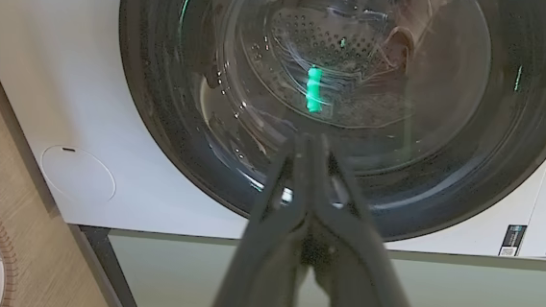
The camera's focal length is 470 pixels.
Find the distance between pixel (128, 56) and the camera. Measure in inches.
19.8in
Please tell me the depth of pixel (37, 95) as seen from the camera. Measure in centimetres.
62.1cm
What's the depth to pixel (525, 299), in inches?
28.1in
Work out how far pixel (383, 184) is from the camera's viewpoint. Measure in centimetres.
57.9cm
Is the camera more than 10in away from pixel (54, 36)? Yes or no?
yes
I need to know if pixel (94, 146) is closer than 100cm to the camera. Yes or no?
yes
